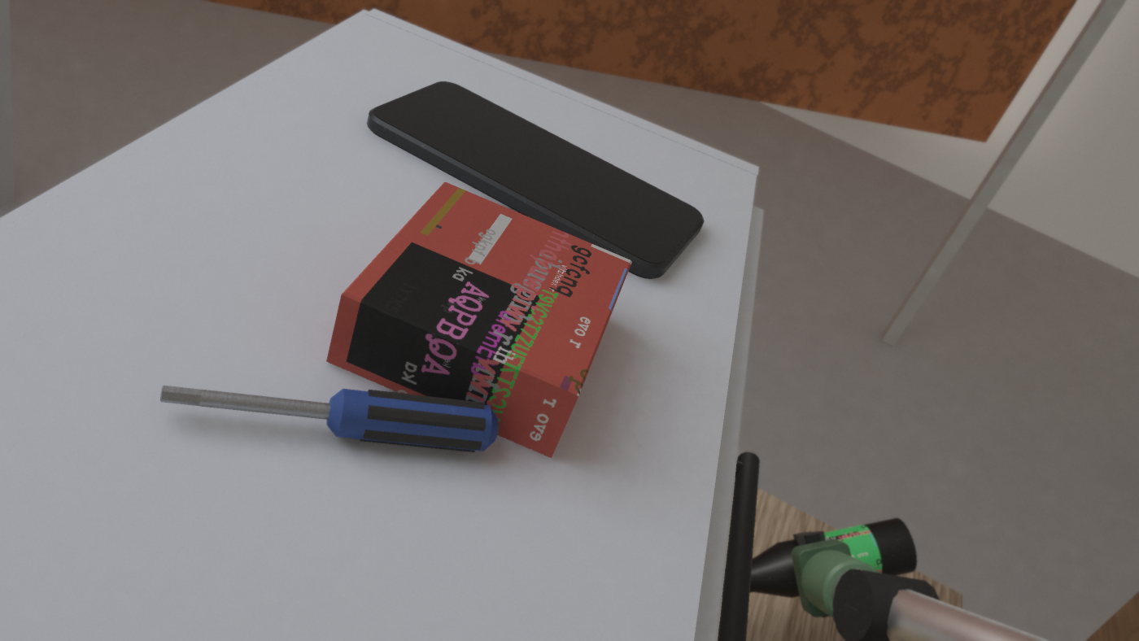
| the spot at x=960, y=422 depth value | 289.3 cm |
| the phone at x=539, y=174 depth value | 42.1 cm |
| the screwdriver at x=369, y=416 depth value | 26.0 cm |
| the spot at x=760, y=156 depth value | 414.5 cm |
